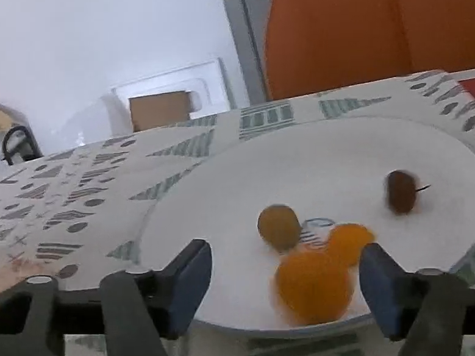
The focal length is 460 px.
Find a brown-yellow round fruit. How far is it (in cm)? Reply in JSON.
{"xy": [279, 225], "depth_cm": 26.8}
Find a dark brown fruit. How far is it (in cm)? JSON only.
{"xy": [401, 191], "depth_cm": 26.3}
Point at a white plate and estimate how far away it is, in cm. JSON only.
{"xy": [392, 142], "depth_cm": 31.2}
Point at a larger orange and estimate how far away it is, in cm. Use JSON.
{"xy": [314, 285], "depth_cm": 20.0}
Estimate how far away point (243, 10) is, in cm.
164.1
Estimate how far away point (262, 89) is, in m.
1.766
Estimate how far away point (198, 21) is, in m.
1.662
